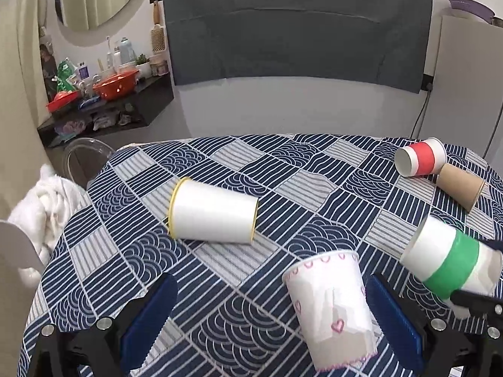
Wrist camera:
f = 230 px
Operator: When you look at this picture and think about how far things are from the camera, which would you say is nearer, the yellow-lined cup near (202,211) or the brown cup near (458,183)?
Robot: The yellow-lined cup.
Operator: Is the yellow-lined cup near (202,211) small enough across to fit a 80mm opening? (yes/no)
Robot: Yes.
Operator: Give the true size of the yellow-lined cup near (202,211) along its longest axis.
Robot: 93mm.
